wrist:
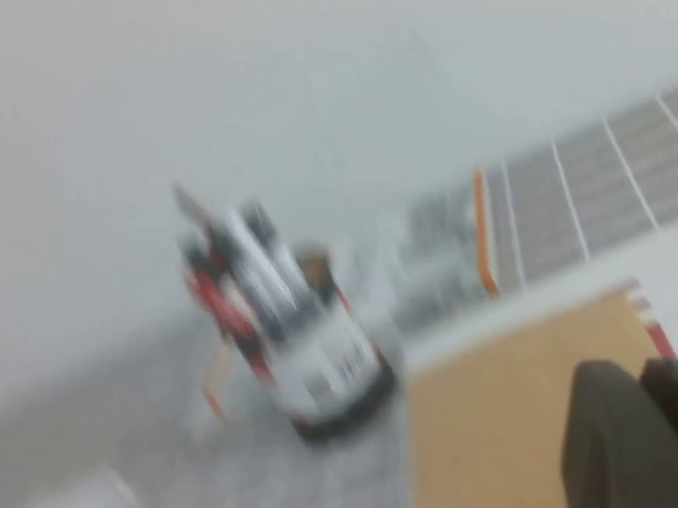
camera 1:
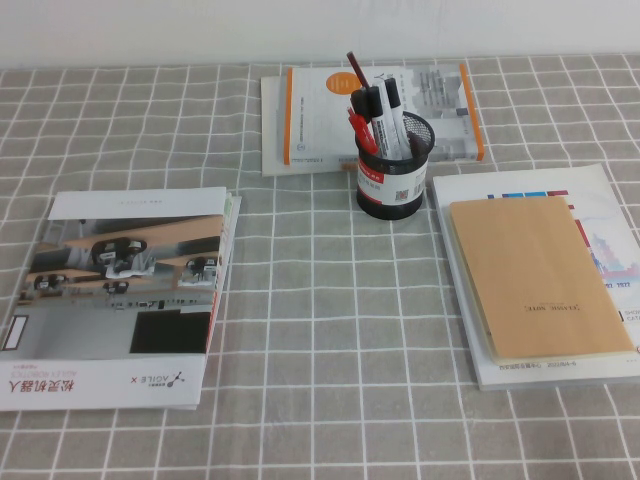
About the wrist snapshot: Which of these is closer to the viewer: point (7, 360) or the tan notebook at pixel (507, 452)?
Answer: It looks like the tan notebook at pixel (507, 452) is nearer.
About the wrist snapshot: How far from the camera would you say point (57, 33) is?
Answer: I'd estimate 0.77 metres.
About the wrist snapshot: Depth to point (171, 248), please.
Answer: It's 0.87 metres away.
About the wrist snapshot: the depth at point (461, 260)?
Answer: About 0.62 metres.
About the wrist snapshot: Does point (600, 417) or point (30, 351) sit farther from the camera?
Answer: That would be point (30, 351).
